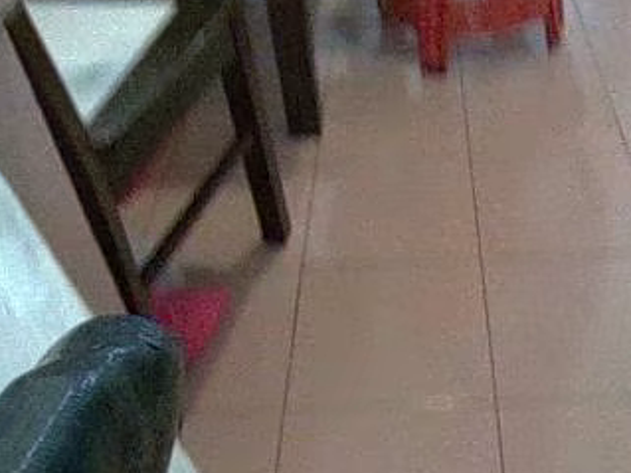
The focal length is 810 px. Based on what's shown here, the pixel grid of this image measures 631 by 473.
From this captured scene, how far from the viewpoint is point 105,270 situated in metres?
0.711

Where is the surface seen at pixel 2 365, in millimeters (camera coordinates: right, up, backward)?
(-166, -69, -433)

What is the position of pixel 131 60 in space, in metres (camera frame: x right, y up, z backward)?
(-0.200, 0.189, -0.908)

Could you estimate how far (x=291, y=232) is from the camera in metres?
1.344

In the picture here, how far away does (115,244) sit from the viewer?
0.839m

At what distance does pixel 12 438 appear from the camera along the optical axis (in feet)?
0.228

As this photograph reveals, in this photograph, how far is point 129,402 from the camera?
0.084 meters

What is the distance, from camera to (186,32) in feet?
3.128

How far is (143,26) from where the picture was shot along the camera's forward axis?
3.153 feet

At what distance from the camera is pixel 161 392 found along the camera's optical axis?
0.309 feet

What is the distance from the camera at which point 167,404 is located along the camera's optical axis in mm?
96
